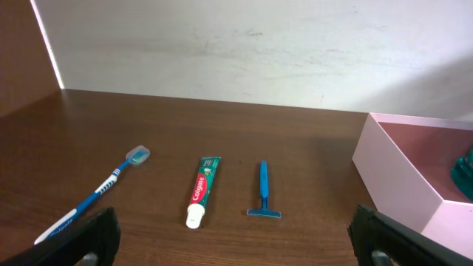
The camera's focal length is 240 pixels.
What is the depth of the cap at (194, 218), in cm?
28.0
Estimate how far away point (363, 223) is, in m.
0.09
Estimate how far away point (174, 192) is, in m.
0.34
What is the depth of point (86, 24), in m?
0.56
